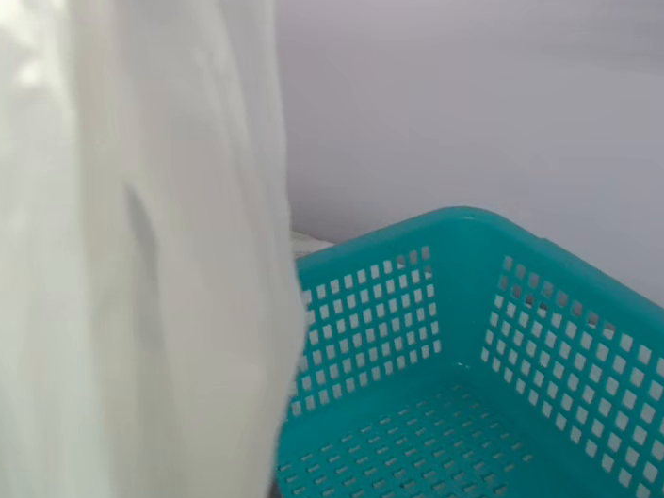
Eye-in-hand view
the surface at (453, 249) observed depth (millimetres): 483
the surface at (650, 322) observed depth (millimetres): 396
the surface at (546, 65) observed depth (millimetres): 494
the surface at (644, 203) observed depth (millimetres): 514
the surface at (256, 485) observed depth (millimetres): 68
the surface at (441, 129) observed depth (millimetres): 561
